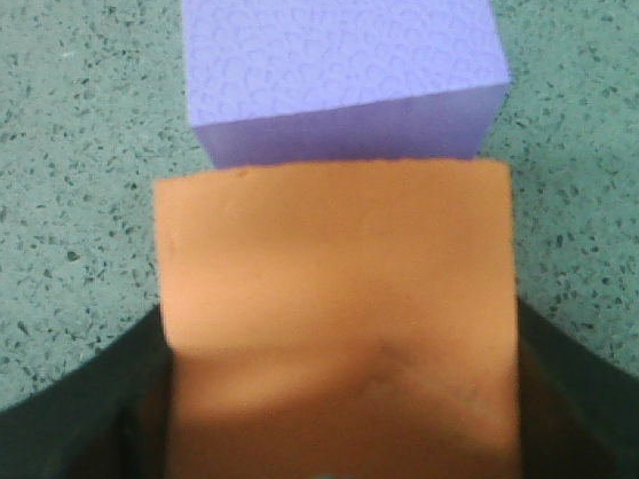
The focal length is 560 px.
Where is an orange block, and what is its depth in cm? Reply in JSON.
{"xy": [339, 293], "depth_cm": 8.4}
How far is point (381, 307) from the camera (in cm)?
8.4
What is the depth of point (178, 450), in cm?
8.5
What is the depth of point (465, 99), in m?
0.11
